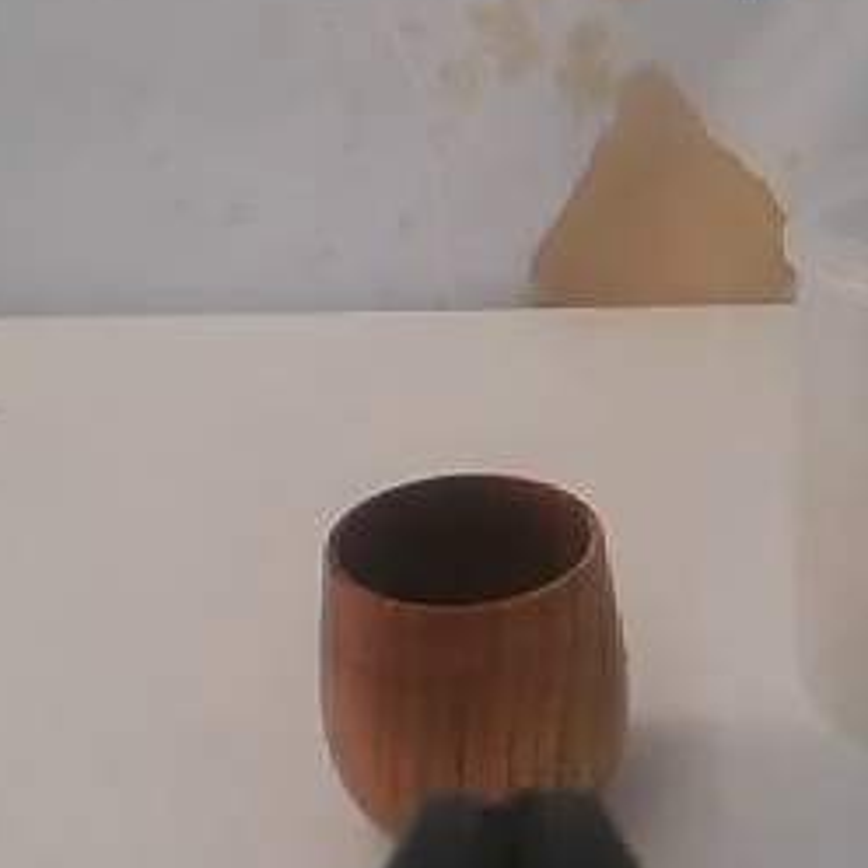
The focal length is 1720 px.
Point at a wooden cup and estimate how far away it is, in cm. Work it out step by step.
Position in the image: (467, 642)
Edges: (321, 672), (617, 618)
Apparent size = sqrt((617 - 321)^2 + (672 - 618)^2) = 301 px
Actual size: about 6.8 cm
Depth = focal length * actual size / apparent size = 1720 * 6.8 / 301 = 38.9 cm
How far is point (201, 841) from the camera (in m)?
0.43
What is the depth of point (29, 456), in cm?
64.0
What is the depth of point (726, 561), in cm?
54.5
